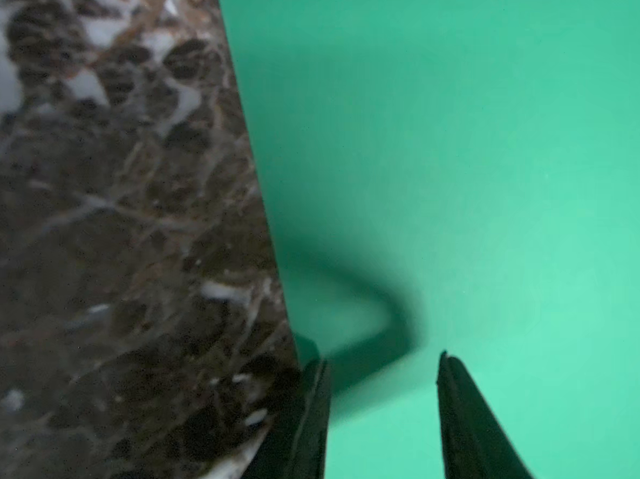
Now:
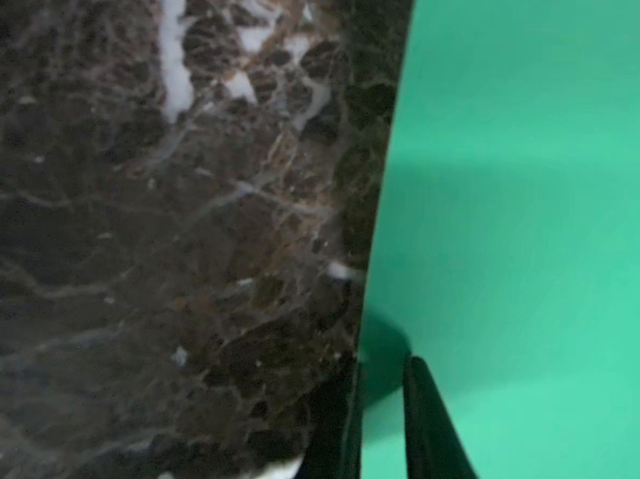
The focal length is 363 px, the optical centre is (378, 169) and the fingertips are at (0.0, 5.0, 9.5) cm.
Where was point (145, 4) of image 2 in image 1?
out of view
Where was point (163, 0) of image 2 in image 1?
out of view
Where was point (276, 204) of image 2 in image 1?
[135, 220]
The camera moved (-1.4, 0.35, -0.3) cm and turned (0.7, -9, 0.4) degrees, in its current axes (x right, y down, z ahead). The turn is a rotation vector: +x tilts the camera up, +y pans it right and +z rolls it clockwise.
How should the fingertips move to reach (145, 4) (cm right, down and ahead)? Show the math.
Same point in image 1: out of view, so can't triangulate
Depth by eye ≈ 7.6 cm
Right of the camera ≈ -4.8 cm
Down from the camera ≈ -3.2 cm
From the fingertips = (right, down, depth) - fingertips = (-4.8, -3.2, 7.6) - (0.0, 5.0, 9.5) = (-4.8, -8.2, -1.9) cm
Is that point where the fingertips would close? no
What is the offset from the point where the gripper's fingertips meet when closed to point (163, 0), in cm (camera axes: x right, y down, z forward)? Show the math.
Same point in image 1: out of view, so can't triangulate
Depth by eye ≈ 7.6 cm
Right of the camera ≈ -4.5 cm
Down from the camera ≈ -3.3 cm
From the fingertips = (right, down, depth) - fingertips = (-4.5, -3.3, 7.6) - (0.0, 5.0, 9.5) = (-4.5, -8.3, -1.9) cm
Is that point where the fingertips would close? no
